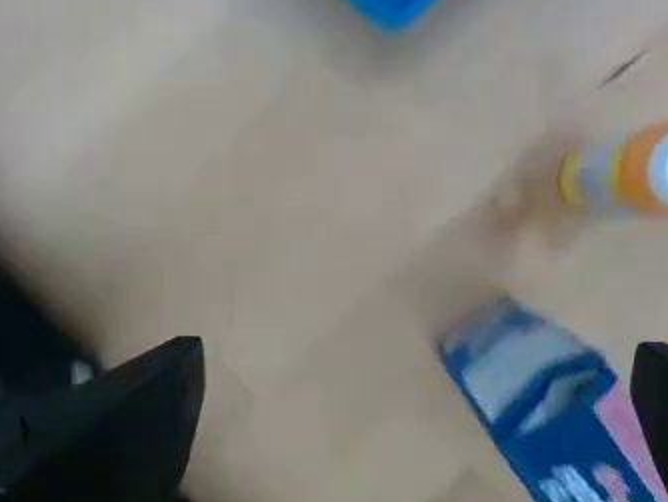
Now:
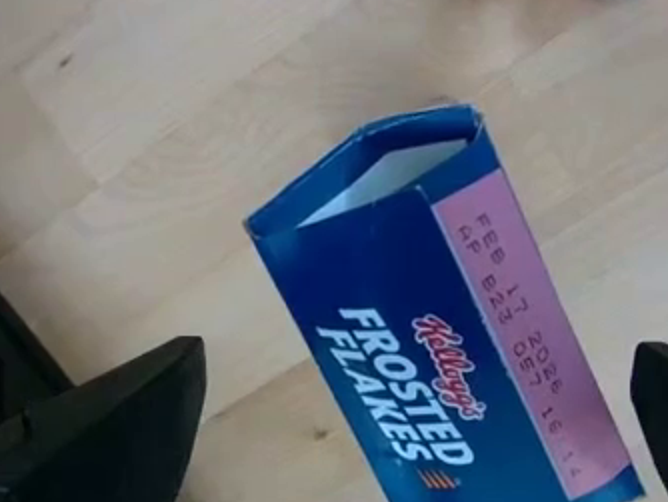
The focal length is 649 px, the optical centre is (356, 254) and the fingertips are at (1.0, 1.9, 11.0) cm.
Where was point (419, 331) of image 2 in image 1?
[596, 474]
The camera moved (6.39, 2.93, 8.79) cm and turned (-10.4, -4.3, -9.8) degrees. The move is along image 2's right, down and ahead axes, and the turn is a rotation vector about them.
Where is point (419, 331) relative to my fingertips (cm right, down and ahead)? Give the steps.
Same point in image 1: (596, 474)
Lens distortion: small
Corrected for the turn = (596, 474) rotated by (10.4, 4.3, 9.8) degrees = (609, 394)
Parallax in x = 609 - 419 = 190 px
Pixels from centre = 609 - 356 = 253 px
Depth = (focal length * move right - pixels from centre * move ahead) / parallax = (649 * 6.39 - 253 * 8.79) / 190 = (4147.11 - 2223.87) / 190 = 1923.24 / 190 = 10.1 cm
Right of the camera = (x - centre x) * depth / focal length = (419 - 356) * 10.1 / 649 = 1.0 cm
Down from the camera = (y - centre y) * depth / focal length = (331 - 254) * 10.1 / 649 = 1.2 cm
Offset = (right, down, depth) - fingertips = (1.0, 1.2, 10.1) - (1.0, 1.9, 11.0) = (0.0, -0.7, -0.9) cm
Is that point where the fingertips would close? yes
